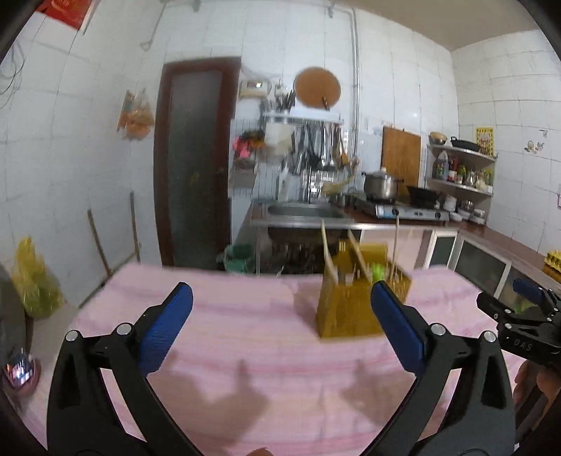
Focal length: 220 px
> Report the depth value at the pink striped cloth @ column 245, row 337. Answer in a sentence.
The picture puts the pink striped cloth @ column 245, row 337 at a depth of 0.3 meters.
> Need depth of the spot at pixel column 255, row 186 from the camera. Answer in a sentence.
The estimated depth of the spot at pixel column 255, row 186 from the camera is 1.6 meters.
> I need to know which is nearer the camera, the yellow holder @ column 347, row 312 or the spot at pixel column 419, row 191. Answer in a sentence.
The yellow holder @ column 347, row 312 and the spot at pixel column 419, row 191 differ in depth, and the closer of them is the yellow holder @ column 347, row 312.
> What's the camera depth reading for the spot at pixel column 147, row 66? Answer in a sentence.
The spot at pixel column 147, row 66 sits 1.2 meters from the camera.
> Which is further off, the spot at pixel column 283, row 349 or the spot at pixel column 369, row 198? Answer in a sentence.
Between the spot at pixel column 283, row 349 and the spot at pixel column 369, row 198, the more distant from the lens is the spot at pixel column 369, row 198.
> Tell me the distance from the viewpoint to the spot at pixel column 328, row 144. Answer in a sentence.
Looking through the camera, the spot at pixel column 328, row 144 is about 1.5 meters away.
